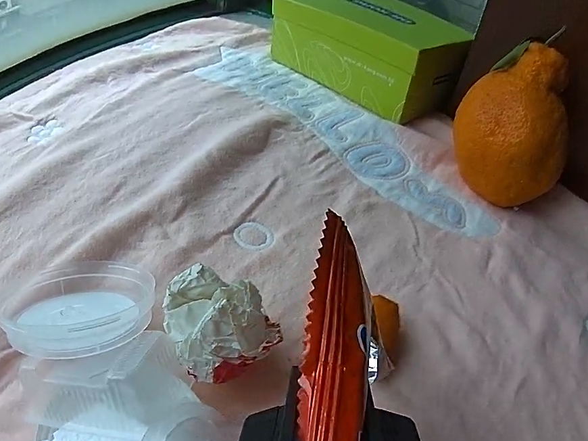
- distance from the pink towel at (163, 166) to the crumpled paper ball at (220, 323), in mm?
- About 199 mm
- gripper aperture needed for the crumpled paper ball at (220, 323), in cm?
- About 4.7 cm
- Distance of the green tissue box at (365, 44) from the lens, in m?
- About 0.366 m
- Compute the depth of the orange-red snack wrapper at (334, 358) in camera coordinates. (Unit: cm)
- About 8.9 cm
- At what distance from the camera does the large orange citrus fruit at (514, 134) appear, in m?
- About 0.289 m
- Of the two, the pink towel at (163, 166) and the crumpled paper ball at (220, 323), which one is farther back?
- The pink towel
